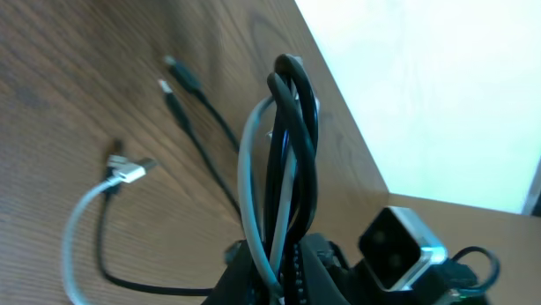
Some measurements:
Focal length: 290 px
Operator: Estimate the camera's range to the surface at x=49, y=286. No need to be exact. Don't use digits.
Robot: twenty-four centimetres
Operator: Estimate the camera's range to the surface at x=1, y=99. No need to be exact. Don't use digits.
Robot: twenty-one centimetres
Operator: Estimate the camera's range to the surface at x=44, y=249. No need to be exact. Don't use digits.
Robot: twenty-four centimetres
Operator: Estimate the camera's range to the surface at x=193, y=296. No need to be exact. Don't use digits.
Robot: thirty-six centimetres
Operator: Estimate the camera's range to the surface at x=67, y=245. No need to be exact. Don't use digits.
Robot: twenty-five centimetres
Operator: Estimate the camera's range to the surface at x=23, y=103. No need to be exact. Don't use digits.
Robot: twenty-two centimetres
